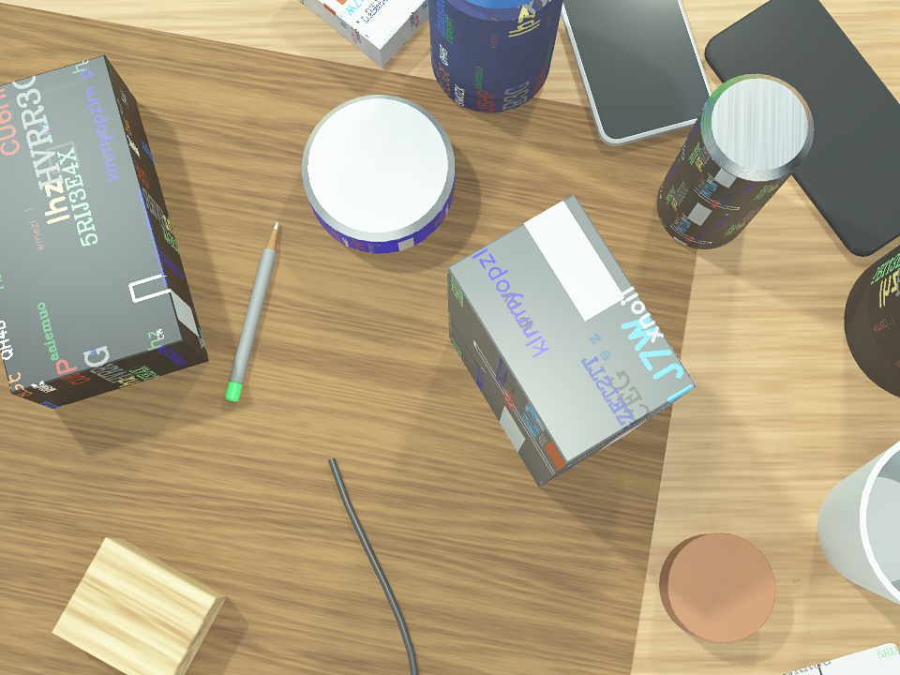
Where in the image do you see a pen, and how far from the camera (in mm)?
[252, 318], 670 mm

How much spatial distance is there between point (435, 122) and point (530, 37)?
8.4cm

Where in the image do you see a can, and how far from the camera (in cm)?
(734, 159), 55.4 cm

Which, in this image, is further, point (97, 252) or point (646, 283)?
point (646, 283)

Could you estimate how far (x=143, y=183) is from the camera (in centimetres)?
63.6

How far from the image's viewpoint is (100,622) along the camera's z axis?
24.27 inches

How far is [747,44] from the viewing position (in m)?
0.699

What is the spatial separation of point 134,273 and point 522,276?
22.2 cm

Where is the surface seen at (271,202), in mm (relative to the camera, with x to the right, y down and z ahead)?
(-103, -78, 690)

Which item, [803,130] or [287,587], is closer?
[803,130]

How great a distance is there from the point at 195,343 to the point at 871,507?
0.379 metres

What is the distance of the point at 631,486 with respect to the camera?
25.98 inches

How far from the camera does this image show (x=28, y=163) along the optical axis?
24.68 inches

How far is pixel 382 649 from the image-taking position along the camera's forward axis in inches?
25.38

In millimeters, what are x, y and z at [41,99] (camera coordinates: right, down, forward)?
(-216, -126, 633)

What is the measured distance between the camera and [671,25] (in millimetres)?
700

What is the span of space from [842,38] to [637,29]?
120mm

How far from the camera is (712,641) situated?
0.620 m

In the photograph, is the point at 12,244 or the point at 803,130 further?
the point at 12,244
